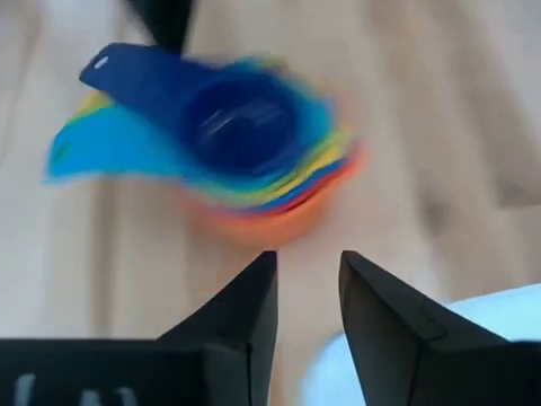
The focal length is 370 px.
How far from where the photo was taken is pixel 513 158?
20.9 cm

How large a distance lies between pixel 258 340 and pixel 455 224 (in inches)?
6.62

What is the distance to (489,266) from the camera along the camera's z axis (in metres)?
0.188

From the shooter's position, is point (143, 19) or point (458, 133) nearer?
point (143, 19)

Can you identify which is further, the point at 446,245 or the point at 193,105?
the point at 446,245

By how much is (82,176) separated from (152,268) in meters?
0.084

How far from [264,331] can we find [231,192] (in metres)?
0.082

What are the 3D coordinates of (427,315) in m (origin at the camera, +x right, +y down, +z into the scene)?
(0.029, 0.021, 0.066)

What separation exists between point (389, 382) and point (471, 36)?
0.256 m

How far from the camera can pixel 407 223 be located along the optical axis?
0.202 metres

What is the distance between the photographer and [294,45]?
0.261m

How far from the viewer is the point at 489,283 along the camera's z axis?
18.4 centimetres

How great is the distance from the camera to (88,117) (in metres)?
0.168

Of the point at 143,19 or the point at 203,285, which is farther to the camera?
the point at 203,285

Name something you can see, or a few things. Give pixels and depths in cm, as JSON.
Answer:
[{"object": "measuring cups", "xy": [247, 147], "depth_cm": 15.5}]

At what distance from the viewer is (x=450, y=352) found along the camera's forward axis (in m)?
0.052

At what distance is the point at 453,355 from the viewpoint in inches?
1.98

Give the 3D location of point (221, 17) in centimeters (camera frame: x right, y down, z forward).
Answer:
(-3.7, -14.2, 28.0)
